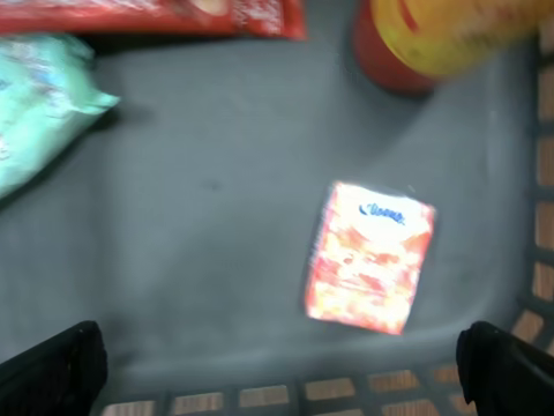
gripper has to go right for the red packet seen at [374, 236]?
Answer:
Yep
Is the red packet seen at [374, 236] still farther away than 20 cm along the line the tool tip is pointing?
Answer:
Nope
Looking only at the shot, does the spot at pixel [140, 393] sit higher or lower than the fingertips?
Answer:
Lower
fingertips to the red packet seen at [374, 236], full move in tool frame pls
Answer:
Right: 4.6 cm, down: 2.6 cm and forward: 9.7 cm
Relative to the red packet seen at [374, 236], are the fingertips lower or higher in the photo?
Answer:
Lower
